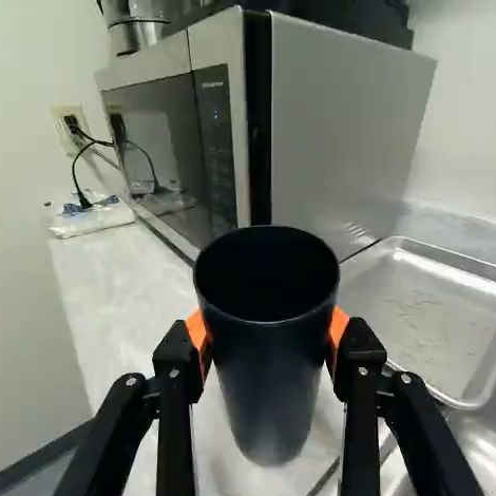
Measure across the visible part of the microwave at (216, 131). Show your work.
True size: about 60.6 cm
Opposite edges: (103, 104), (408, 177)
Size in pixels = sqrt((408 - 103)^2 + (177 - 104)^2) = 314 px
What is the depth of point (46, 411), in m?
0.892
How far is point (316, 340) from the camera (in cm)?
11.7
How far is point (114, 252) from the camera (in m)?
0.529
